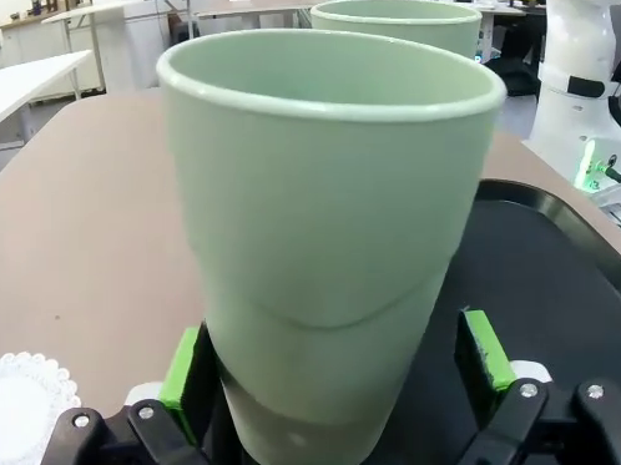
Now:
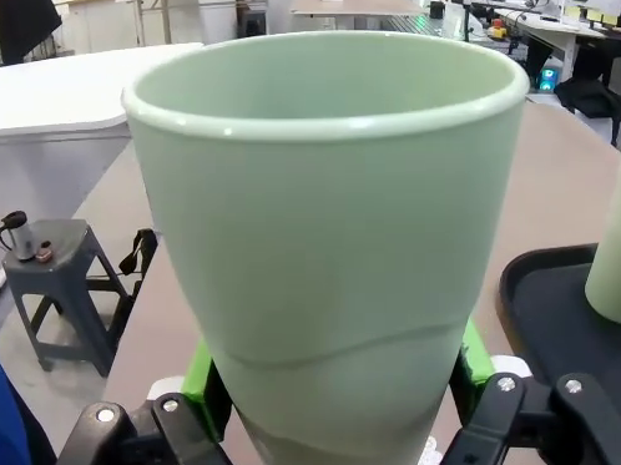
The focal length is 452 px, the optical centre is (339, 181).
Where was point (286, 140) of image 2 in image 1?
moved
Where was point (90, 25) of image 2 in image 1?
[23, 48]
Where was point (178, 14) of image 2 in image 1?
[105, 30]
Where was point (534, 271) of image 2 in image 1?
hidden
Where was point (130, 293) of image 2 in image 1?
hidden
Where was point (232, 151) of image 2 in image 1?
moved
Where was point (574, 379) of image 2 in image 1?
on the gripper
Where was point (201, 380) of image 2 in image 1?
on the gripper
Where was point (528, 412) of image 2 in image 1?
on the gripper
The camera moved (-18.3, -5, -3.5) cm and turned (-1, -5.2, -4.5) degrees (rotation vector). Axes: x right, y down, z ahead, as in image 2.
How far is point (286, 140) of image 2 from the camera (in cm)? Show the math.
Match in image 1: it moved, so can't triangulate
Estimated depth ≈ 5.2 cm
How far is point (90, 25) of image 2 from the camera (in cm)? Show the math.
Match in image 1: (23, 48)
Lens distortion: too large to triangulate
Estimated depth ≈ 363.3 cm
